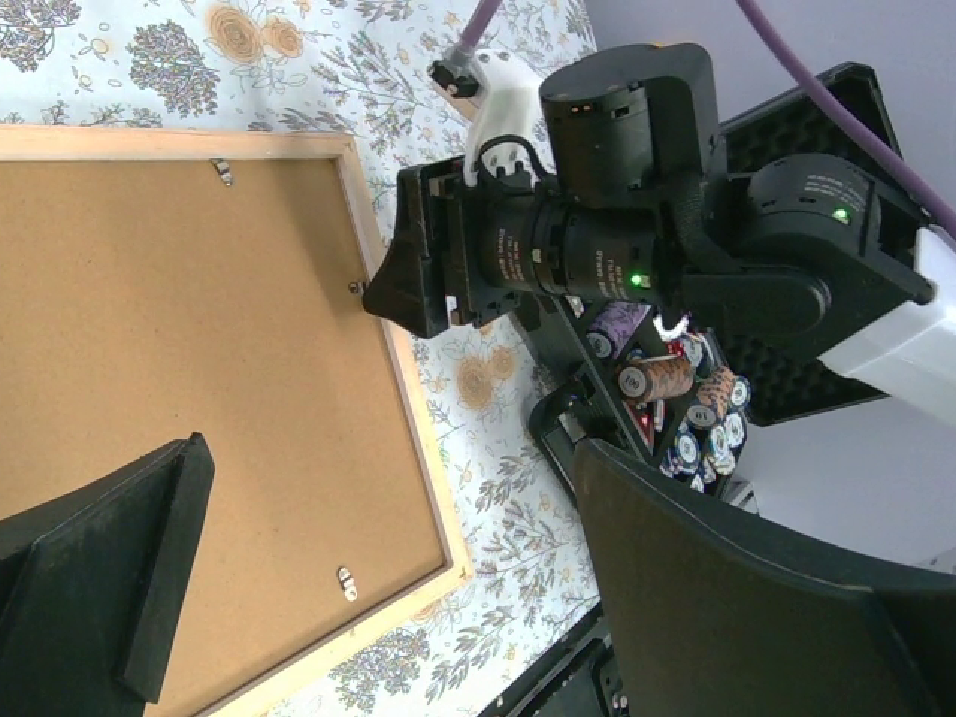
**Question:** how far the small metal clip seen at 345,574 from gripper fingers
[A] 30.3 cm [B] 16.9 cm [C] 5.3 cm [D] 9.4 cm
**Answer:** A

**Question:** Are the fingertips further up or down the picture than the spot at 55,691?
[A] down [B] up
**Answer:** B

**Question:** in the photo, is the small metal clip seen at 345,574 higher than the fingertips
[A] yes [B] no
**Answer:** B

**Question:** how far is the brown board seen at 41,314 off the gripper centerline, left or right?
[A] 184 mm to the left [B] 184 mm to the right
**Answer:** A

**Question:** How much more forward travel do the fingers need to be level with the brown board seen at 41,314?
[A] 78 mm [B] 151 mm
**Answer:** B

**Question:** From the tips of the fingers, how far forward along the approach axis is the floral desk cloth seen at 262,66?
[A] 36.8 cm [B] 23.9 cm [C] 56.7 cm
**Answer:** A

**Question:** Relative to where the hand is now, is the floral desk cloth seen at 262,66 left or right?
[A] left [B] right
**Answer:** A

